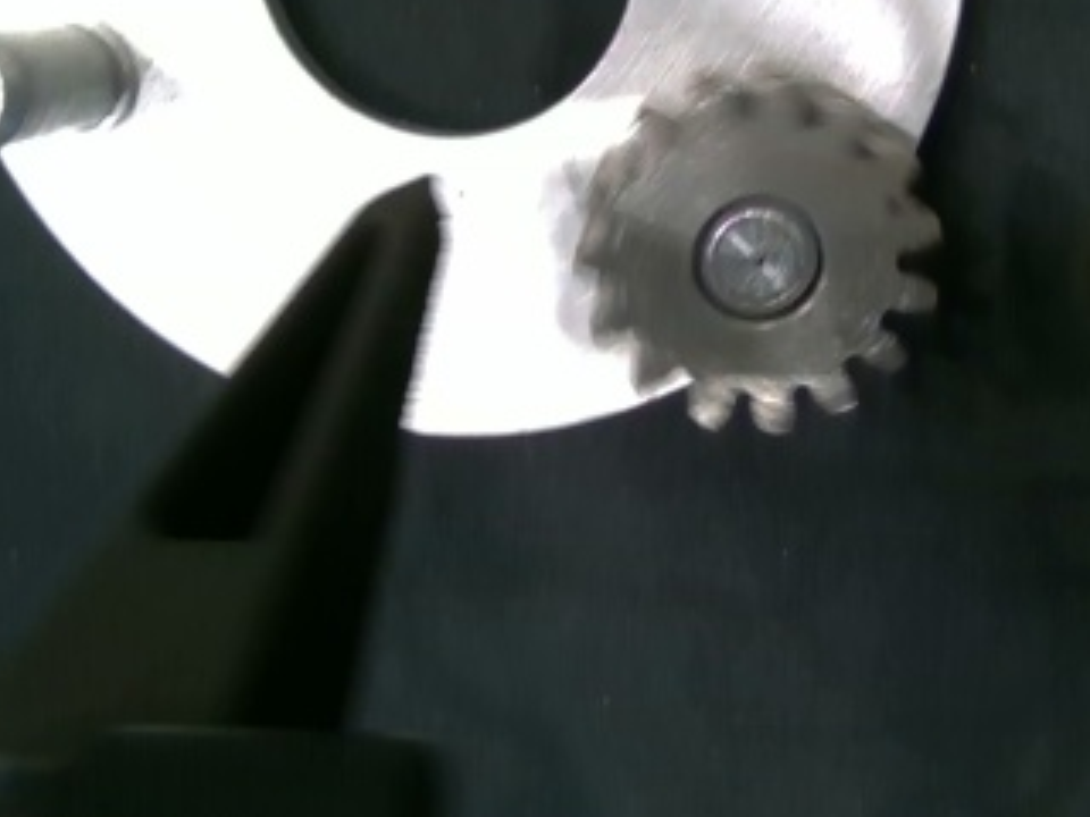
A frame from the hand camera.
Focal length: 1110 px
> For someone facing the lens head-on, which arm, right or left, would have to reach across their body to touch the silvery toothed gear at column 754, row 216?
right
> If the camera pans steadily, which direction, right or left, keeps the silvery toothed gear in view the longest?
right
